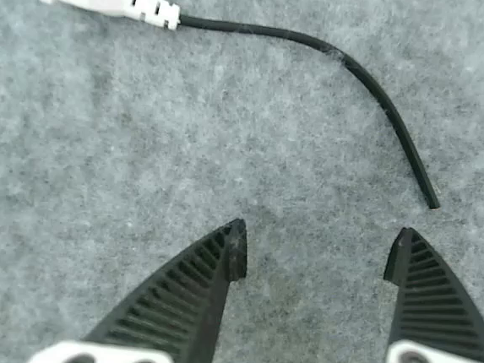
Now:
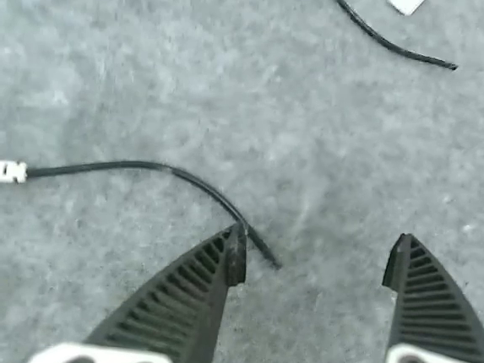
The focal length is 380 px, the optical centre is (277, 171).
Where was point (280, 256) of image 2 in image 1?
[437, 192]
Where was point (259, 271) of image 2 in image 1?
[410, 204]
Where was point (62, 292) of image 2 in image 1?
[199, 170]
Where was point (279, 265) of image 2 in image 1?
[434, 203]
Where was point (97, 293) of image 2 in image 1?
[234, 180]
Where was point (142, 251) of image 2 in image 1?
[288, 146]
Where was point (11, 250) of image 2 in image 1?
[149, 108]
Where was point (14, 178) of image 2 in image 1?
[165, 22]
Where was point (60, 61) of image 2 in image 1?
out of view
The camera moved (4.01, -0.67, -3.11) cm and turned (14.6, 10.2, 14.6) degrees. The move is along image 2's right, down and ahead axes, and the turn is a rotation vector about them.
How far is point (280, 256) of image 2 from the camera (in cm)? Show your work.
In image 1: (437, 192)
Lens distortion: small
Without the rotation = (437, 192) rotated by (-14.6, -10.2, -14.6) degrees = (379, 255)
Shift in x = 379 - 280 = 99 px
Pixels from centre = 379 - 277 = 102 px
Depth = (focal length * move right - pixels from centre * move ahead) / shift = (380 * 4.01 - 102 * (-3.11)) / 99 = (1523.8 - (-317.22)) / 99 = 1841.02 / 99 = 18.6 cm
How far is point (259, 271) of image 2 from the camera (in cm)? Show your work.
In image 1: (410, 204)
Lens distortion: small
Without the rotation = (410, 204) rotated by (-14.6, -10.2, -14.6) degrees = (359, 274)
Shift in x = 359 - 259 = 100 px
Pixels from centre = 359 - 277 = 82 px
Depth = (focal length * move right - pixels from centre * move ahead) / shift = (380 * 4.01 - 82 * (-3.11)) / 100 = (1523.8 - (-255.02)) / 100 = 1778.82 / 100 = 17.8 cm
